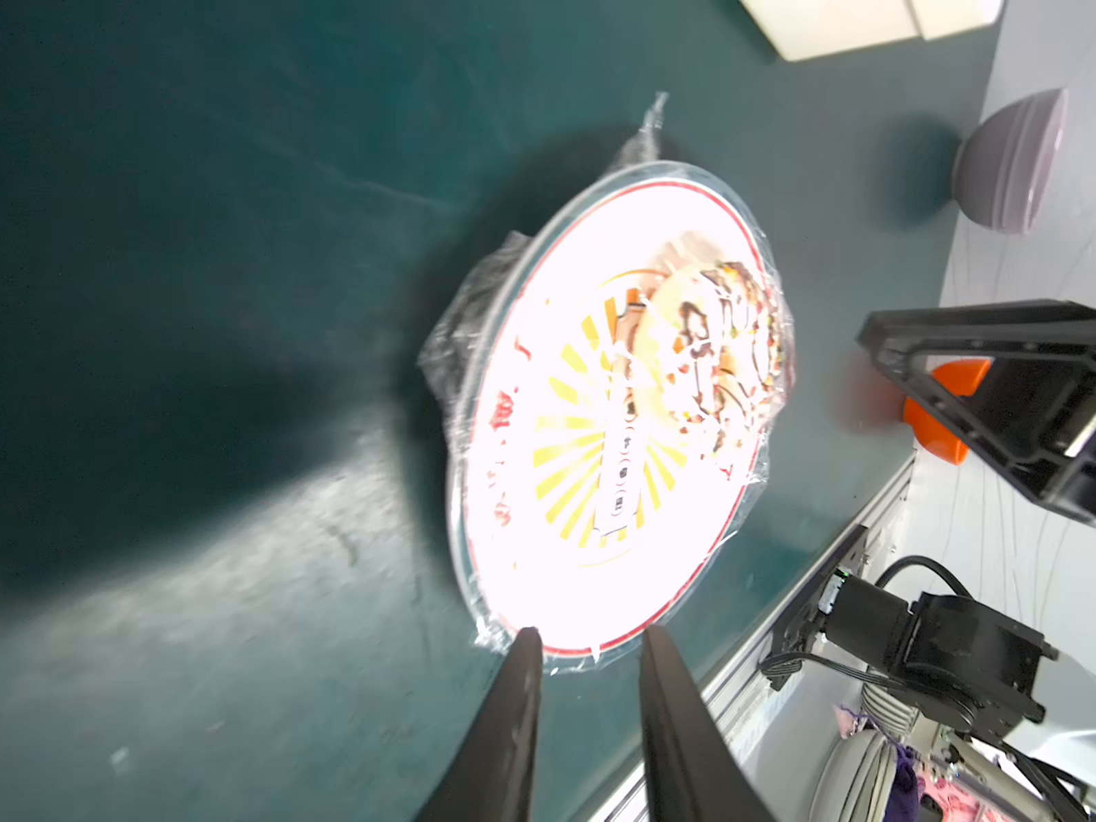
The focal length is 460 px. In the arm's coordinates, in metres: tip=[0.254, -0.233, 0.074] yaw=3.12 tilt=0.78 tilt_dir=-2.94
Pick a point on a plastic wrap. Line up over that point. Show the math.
Plastic wrap: at (629, 312)
Going straight down, the gripper lands at: (477, 556)
Error right in the picture: about 0.068 m
Error up in the picture: about 0.055 m
Picture right, in the arm's axes = (cos(yaw), sin(yaw)) = (cos(3.12), sin(3.12)) = (-1.000, 0.022)
Picture up, in the arm's axes = (-sin(yaw), cos(yaw)) = (-0.022, -1.000)
Move = error right * picture right + error up * picture up = 0.068 * (-1.000, 0.022) + 0.055 * (-0.022, -1.000) = (-0.069, -0.054) m
Goal = tip + move = (0.254, -0.233) + (-0.069, -0.054) = (0.185, -0.287) m
Distance to move = sqrt((-0.069)^2 + (-0.054)^2) = 0.088 m
Lined up already (within 0.02 m)? 0.088 >= 0.02, so no
